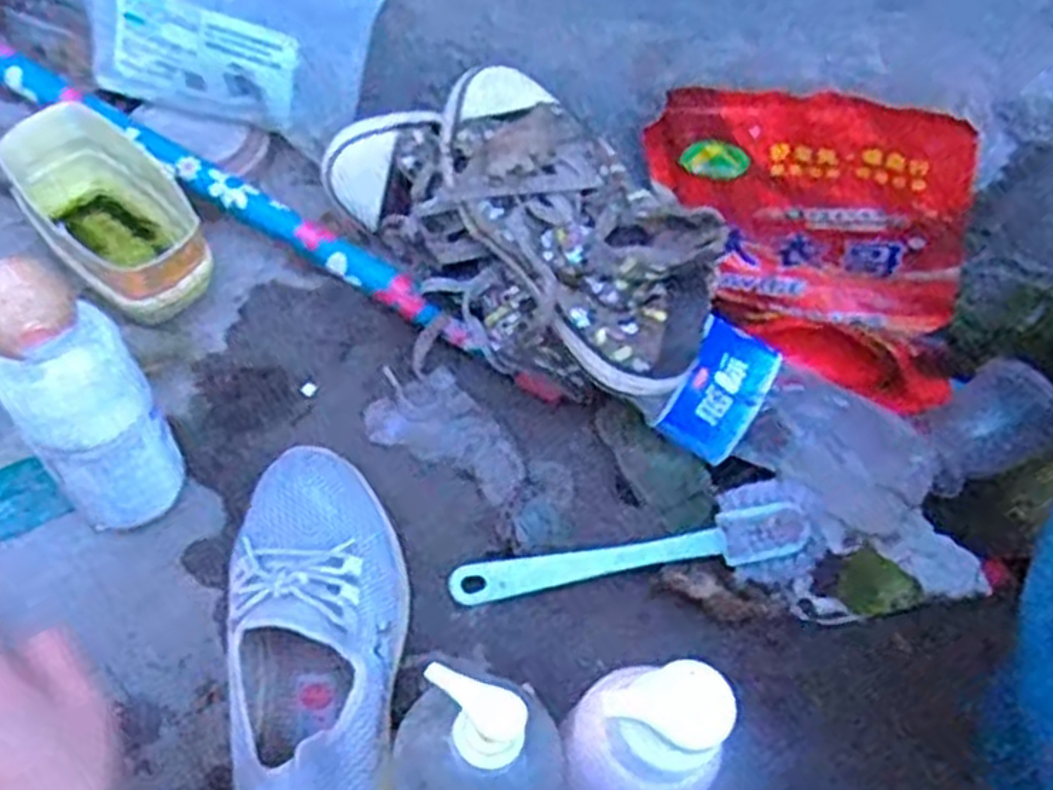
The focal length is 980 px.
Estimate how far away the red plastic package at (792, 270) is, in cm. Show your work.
Edge pixels: (644, 158), (979, 158)
Real size ≈ 20.1 cm
Size in pixels = 979 - 644 = 335 px
Depth = focal length · real size / size in pixels = 980 · 20.1 / 335 = 58.8 cm
